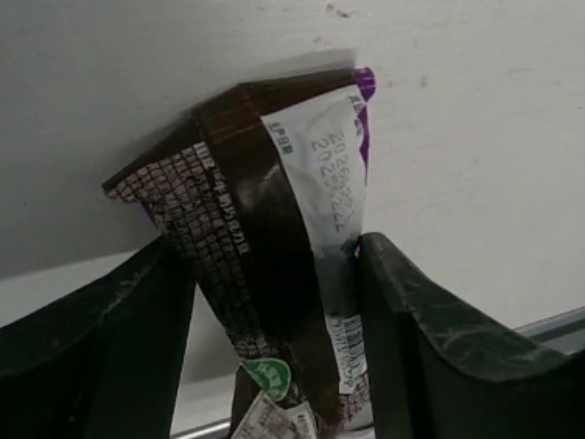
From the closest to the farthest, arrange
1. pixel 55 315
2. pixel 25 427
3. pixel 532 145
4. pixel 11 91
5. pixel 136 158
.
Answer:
pixel 25 427 < pixel 55 315 < pixel 11 91 < pixel 136 158 < pixel 532 145

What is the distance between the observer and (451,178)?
0.592 ft

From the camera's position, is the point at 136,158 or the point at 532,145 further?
the point at 532,145

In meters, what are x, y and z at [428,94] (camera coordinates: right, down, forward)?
(0.035, -0.032, 0.153)

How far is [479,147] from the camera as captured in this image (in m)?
0.175

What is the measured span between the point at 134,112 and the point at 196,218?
2.6 cm

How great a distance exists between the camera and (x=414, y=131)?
0.161m

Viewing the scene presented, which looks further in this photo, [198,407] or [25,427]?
[198,407]

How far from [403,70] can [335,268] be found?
5.1 centimetres

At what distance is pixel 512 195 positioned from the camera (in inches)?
7.78

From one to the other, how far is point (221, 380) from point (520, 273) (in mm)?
119

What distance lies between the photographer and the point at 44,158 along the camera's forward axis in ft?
0.414

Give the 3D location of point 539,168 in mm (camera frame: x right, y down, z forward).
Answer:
(79, -16, 193)

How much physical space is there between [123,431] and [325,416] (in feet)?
0.236

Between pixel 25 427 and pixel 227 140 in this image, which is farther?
pixel 227 140

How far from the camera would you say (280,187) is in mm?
122

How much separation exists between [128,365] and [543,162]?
14.8cm

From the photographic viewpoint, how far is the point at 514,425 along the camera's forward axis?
0.162ft

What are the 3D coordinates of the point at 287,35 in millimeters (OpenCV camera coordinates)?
(-1, -39, 127)

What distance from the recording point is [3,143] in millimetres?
121

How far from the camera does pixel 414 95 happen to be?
0.499ft

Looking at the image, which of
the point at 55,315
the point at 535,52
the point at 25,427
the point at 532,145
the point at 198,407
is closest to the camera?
the point at 25,427

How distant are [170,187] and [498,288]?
16.0 cm
